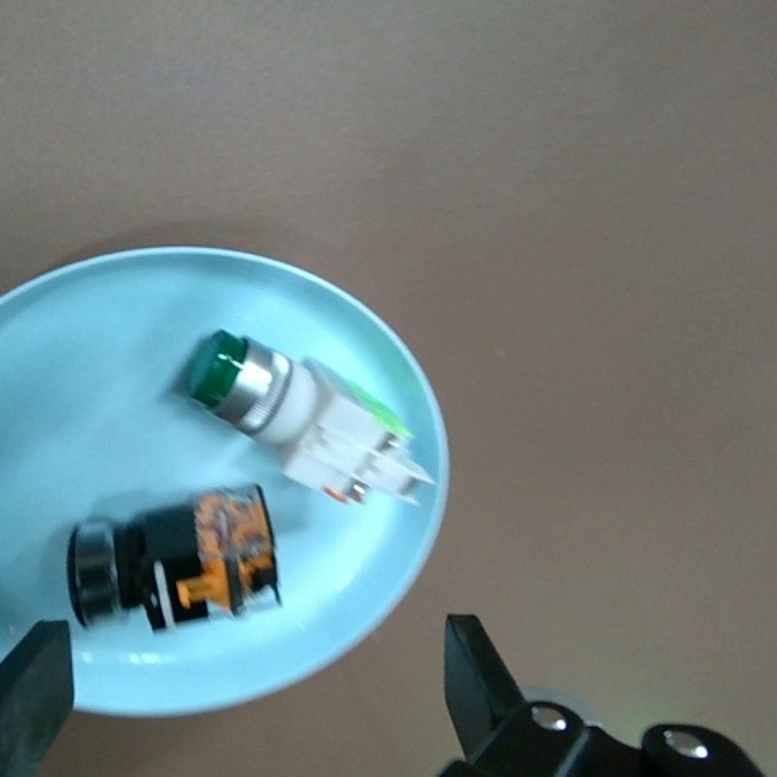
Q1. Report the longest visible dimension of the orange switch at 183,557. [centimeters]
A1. about 6.7 cm

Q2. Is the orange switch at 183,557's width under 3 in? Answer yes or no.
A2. yes

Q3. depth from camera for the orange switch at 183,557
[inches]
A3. about 8.1 in

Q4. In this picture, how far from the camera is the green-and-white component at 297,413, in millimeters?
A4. about 194 mm

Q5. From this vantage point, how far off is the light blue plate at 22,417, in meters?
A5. about 0.201 m

